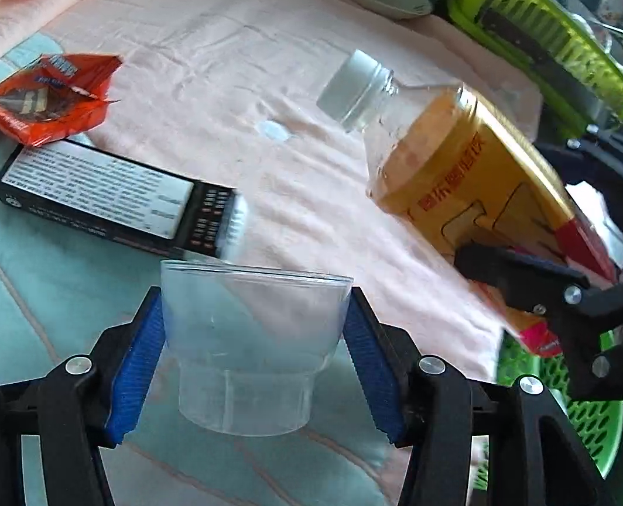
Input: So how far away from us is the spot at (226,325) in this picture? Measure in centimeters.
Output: 9.1 cm
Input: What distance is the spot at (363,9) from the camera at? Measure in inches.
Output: 15.3 in
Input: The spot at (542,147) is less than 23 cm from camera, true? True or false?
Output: true
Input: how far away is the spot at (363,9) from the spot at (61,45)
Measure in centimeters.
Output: 36.5 cm
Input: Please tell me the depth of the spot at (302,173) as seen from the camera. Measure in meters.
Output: 0.224 m
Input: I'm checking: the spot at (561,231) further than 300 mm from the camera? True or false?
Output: false
